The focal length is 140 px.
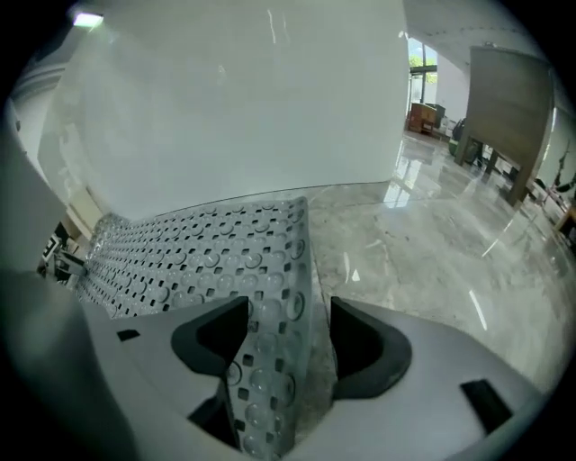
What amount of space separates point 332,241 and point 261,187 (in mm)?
165

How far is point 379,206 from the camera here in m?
0.198

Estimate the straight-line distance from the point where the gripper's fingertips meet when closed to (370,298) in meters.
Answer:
0.085

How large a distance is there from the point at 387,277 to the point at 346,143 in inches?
8.45

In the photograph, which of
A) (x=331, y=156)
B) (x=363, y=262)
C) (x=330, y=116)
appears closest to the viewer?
(x=363, y=262)

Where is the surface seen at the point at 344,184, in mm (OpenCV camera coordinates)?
(110, -94, 253)

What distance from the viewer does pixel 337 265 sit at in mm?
139

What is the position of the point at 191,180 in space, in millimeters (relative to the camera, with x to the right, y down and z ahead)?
(-190, -98, 221)

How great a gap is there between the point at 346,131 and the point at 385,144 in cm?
8.6

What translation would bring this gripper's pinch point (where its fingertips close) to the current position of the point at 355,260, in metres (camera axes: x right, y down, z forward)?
(0.079, -0.021, 0.033)

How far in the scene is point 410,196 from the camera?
211 mm

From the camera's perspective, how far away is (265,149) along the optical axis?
202 mm

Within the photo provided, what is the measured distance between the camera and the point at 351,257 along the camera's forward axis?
0.143 meters

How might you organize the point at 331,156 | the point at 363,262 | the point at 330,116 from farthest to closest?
the point at 331,156 > the point at 330,116 > the point at 363,262

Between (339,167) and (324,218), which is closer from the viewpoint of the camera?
(324,218)

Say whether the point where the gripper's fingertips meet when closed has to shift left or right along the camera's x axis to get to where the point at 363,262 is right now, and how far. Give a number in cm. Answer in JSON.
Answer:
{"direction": "right", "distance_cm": 8.8}

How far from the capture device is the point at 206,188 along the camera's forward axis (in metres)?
0.235

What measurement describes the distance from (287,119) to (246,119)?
2.50 inches

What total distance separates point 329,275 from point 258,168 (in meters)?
0.202

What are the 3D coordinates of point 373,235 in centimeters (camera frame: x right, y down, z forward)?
(10.8, 0.6, 16.0)

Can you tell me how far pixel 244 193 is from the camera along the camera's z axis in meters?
0.249

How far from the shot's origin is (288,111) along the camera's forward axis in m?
0.165

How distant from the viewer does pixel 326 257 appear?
146mm

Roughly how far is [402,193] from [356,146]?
132 mm

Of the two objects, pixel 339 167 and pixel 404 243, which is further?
pixel 339 167
